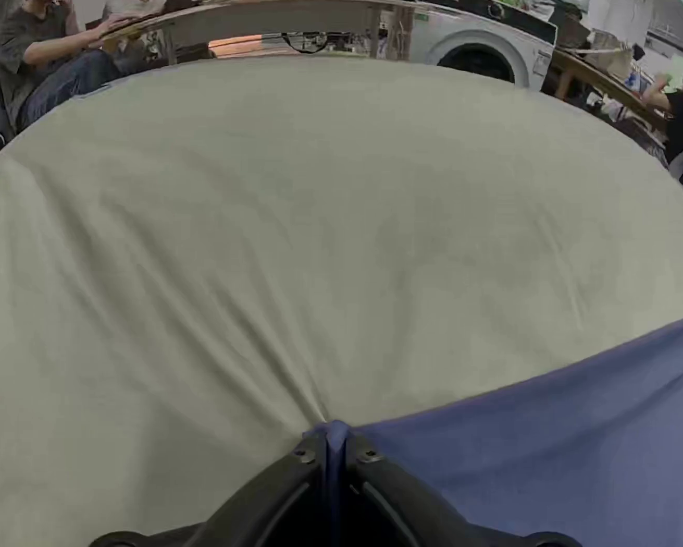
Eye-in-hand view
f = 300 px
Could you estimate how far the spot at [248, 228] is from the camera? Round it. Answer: 6 inches
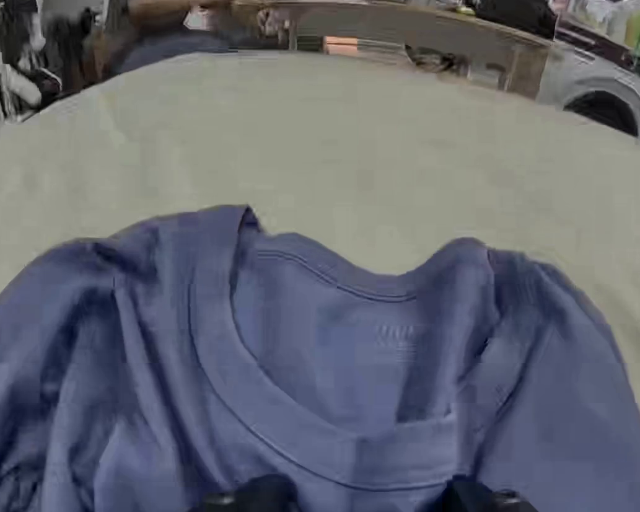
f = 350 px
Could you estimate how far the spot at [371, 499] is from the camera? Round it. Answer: 4 inches
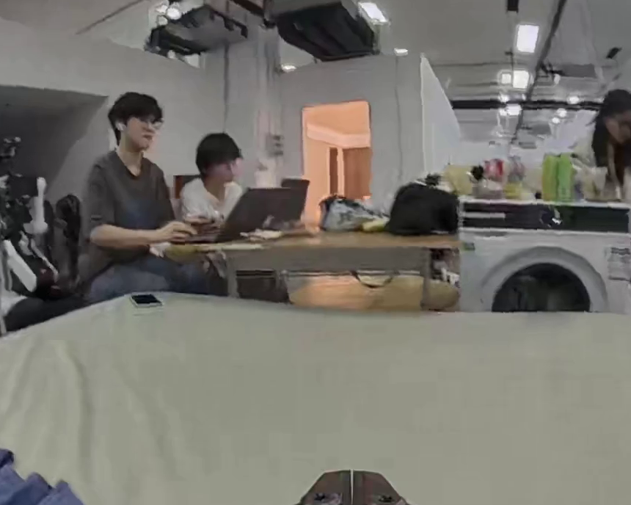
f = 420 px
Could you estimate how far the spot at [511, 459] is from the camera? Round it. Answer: 16 inches
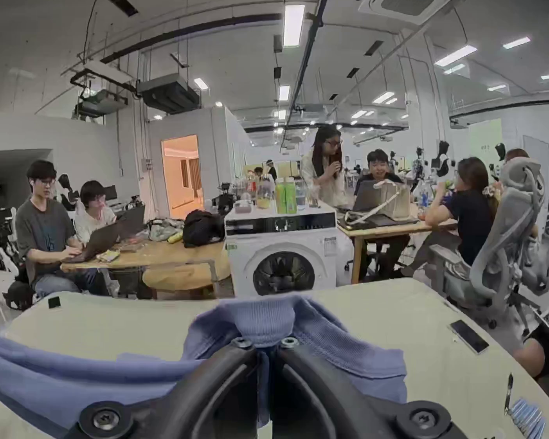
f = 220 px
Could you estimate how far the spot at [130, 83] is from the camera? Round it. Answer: 162 inches
